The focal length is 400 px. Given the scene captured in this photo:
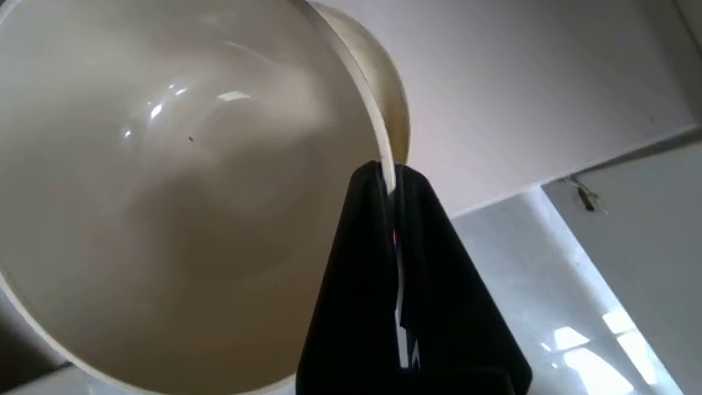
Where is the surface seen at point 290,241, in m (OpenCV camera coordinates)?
(-0.028, 0.020, 0.190)

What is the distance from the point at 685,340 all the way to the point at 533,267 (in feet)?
0.859

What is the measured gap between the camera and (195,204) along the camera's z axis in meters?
0.199

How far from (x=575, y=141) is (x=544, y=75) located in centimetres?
4.0

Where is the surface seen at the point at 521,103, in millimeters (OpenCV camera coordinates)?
(97, -54, 227)

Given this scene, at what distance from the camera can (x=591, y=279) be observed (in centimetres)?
60.9

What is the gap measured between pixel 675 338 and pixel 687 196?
22.0cm

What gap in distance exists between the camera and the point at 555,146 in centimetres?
22.3

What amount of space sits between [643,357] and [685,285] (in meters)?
0.370

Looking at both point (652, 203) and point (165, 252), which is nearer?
point (165, 252)

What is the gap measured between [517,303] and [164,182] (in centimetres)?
57.7

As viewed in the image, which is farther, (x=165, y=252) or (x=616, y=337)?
(x=616, y=337)

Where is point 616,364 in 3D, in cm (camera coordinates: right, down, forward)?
(39.3, 24.8, 59.5)

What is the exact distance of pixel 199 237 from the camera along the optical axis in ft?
0.654

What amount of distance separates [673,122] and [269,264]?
226 millimetres

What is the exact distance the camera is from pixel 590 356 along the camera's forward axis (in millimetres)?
602

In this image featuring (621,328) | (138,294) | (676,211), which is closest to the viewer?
(138,294)

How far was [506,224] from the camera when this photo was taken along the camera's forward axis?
636 mm

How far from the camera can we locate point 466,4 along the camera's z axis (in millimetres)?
228

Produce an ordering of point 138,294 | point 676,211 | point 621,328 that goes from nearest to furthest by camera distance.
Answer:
point 138,294
point 676,211
point 621,328

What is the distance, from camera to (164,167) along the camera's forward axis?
0.196 metres

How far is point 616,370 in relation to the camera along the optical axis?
59.5 centimetres

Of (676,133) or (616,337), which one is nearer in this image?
(676,133)
